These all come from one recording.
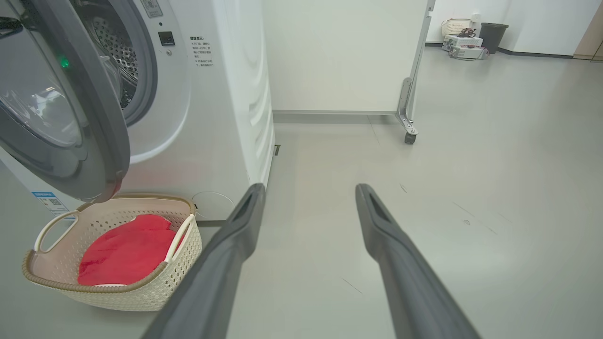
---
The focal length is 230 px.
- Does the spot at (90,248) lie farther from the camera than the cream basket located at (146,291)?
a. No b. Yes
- b
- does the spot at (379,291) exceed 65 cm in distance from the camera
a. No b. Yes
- a
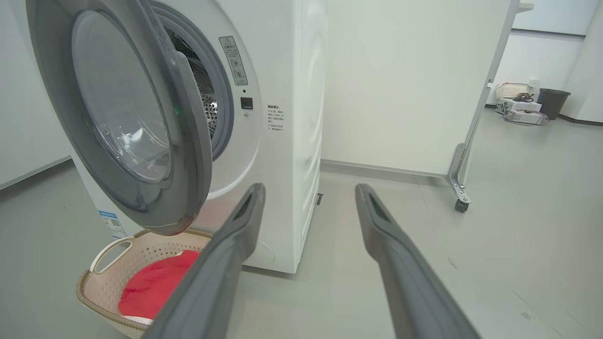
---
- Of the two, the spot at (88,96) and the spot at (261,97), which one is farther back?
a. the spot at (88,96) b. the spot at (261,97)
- a
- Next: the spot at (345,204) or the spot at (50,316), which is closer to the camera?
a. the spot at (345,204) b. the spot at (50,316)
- b
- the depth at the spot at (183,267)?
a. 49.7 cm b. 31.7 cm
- a
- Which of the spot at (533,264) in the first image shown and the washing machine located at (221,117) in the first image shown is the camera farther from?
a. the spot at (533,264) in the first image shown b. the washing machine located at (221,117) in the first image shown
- a
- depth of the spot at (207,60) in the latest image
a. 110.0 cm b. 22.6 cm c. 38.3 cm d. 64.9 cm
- c
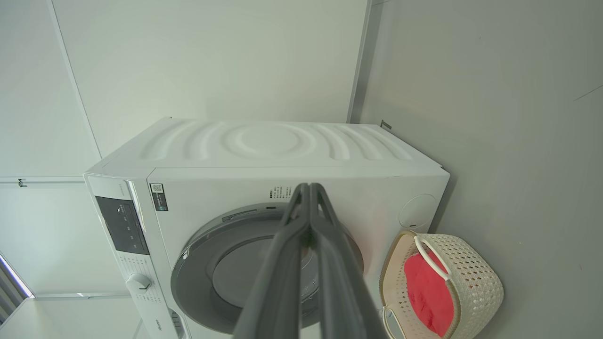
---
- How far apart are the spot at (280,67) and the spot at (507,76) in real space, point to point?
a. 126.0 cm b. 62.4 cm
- b
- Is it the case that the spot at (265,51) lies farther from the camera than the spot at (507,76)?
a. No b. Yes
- b
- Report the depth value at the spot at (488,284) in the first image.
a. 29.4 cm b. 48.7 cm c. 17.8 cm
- b
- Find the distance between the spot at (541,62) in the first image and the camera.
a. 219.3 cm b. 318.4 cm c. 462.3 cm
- a
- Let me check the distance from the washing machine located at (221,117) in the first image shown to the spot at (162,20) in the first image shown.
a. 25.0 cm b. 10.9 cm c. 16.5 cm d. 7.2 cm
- c
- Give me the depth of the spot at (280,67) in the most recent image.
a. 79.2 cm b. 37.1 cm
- a
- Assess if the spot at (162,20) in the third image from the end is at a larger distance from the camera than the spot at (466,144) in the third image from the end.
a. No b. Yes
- a
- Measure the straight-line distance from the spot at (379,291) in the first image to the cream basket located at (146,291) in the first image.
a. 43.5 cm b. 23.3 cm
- a
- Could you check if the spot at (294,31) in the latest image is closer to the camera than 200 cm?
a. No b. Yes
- b
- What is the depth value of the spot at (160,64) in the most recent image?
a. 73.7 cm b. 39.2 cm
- a
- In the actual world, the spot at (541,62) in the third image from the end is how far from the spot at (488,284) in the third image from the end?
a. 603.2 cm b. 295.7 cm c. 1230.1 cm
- b
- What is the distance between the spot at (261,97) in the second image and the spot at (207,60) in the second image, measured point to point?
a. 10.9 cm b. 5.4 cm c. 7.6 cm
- a
